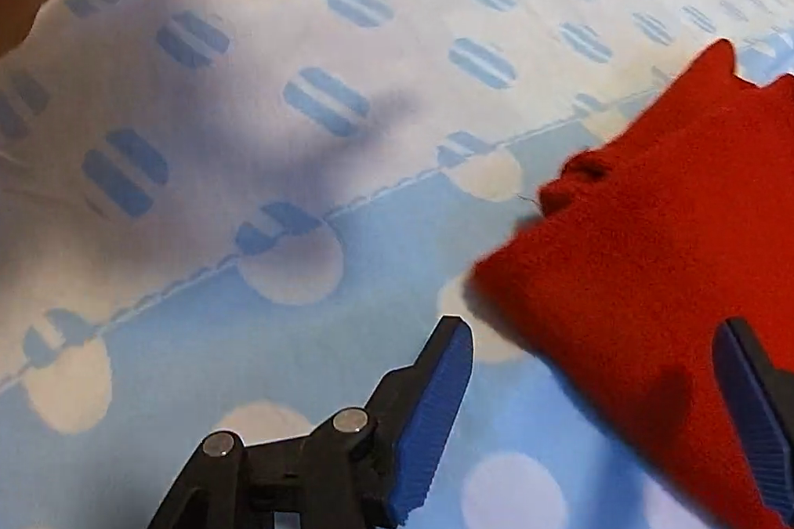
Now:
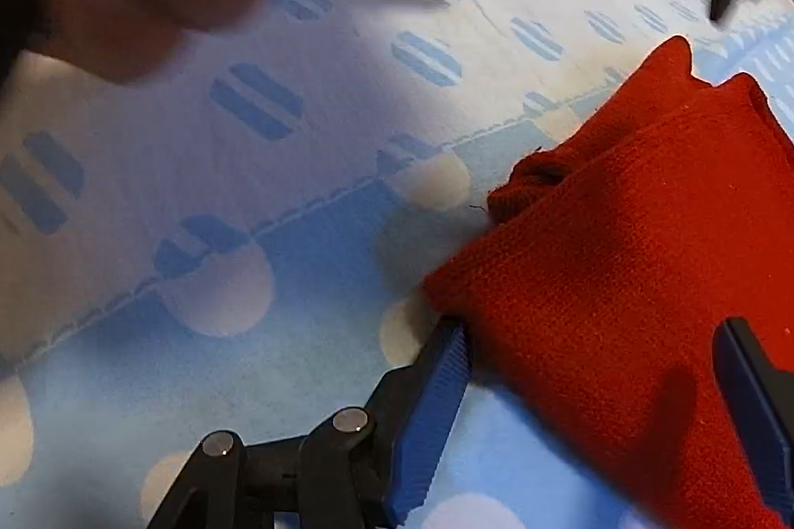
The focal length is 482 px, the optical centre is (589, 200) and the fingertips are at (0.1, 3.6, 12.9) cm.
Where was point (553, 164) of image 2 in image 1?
[599, 163]
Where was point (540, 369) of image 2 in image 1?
[579, 347]
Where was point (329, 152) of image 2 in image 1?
[394, 147]
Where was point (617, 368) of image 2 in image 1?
[649, 350]
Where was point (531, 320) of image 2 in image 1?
[572, 303]
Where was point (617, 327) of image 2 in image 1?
[651, 311]
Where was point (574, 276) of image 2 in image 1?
[612, 266]
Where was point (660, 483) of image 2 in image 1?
[683, 461]
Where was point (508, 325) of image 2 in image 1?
[550, 307]
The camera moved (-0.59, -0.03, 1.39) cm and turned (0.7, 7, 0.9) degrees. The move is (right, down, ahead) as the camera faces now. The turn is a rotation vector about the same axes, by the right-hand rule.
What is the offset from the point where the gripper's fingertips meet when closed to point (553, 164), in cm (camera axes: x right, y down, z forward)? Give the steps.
Same point in image 1: (599, 163)
Lens distortion: small
With the camera's turn undone = (599, 163) rotated by (-0.7, -7, -0.9) degrees = (539, 169)
Parallax in x = 539 − 553 = -14 px
Pixels from centre = 539 − 589 = -50 px
Depth = (focal length × move right − pixels from centre × move ahead) / parallax = (482 × (-0.59) − (-50) × 1.39) / (-14) = (-284.38 − (-69.5)) / (-14) = -214.88 / (-14) = 15.3 cm
Right of the camera = (x − centre x) × depth / focal length = (553 − 589) × 15.3 / 482 = -1.1 cm
Down from the camera = (y − centre y) × depth / focal length = (164 − 200) × 15.3 / 482 = -1.1 cm
From the fingertips = (right, down, depth) − fingertips = (-1.1, -1.1, 15.3) − (0.1, 3.6, 12.9) = (-1.2, -4.7, 2.4) cm
Would closing now pinch that exact spot? no
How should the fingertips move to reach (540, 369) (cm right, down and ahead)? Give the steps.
Same point in image 1: (579, 347)
Lens distortion: too large to triangulate
Estimated depth ≈ 11.3 cm
Right of the camera ≈ -1.2 cm
Down from the camera ≈ 4.2 cm
From the fingertips = (right, down, depth) − fingertips = (-1.2, 4.2, 11.3) − (0.1, 3.6, 12.9) = (-1.3, 0.6, -1.6) cm
Would closing now pinch that exact spot? yes
